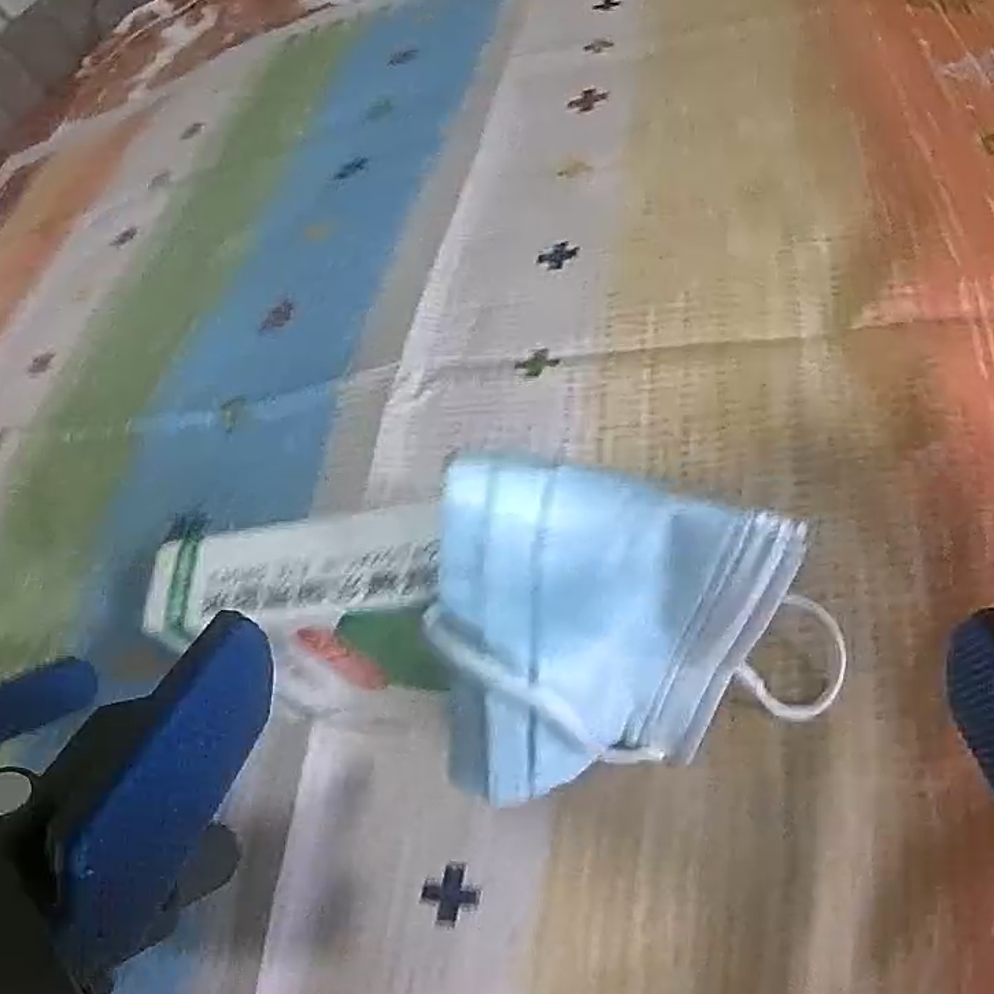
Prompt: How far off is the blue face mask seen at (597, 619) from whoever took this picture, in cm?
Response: Estimated at 15.6 cm.

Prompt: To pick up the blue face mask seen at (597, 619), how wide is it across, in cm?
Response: Close to 7.2 cm.

